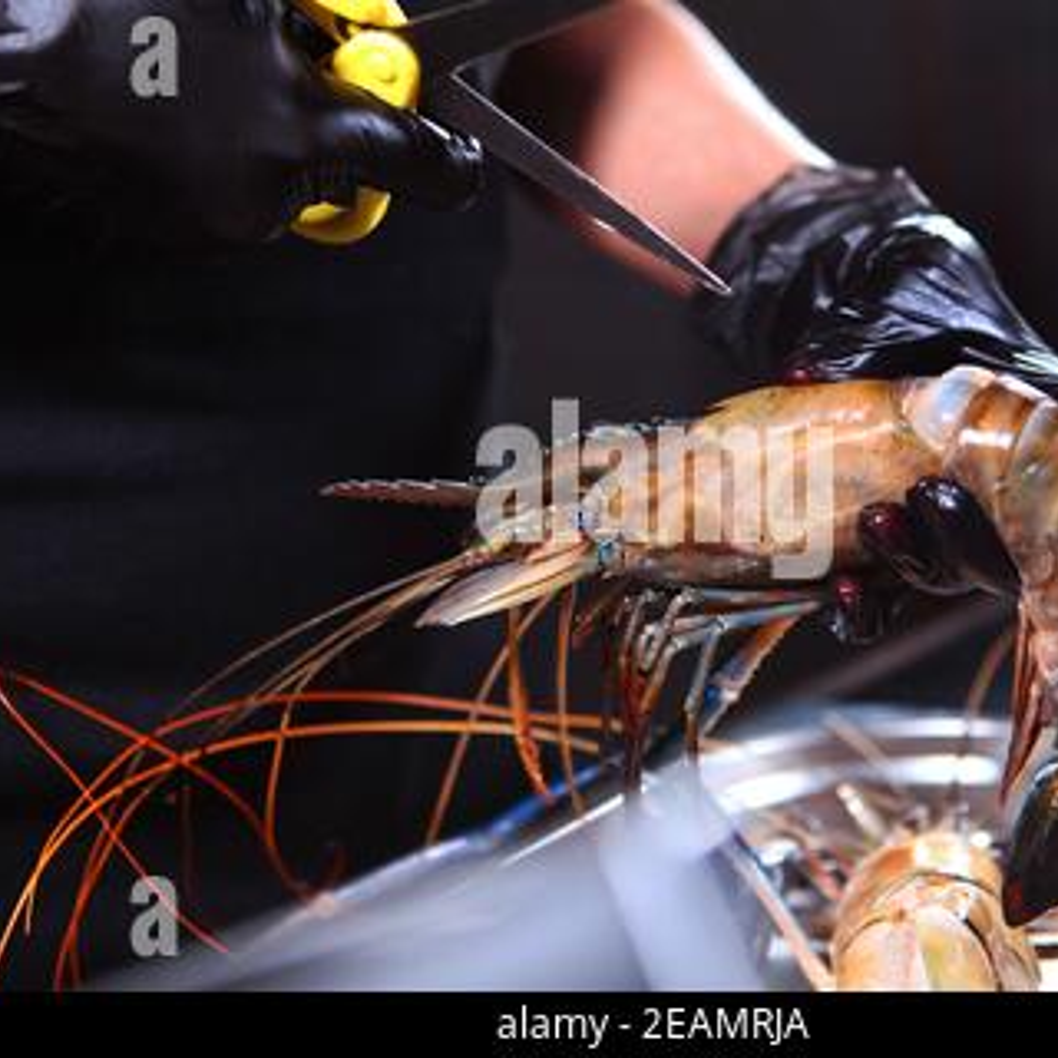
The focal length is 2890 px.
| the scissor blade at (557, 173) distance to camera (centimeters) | 64.6 |
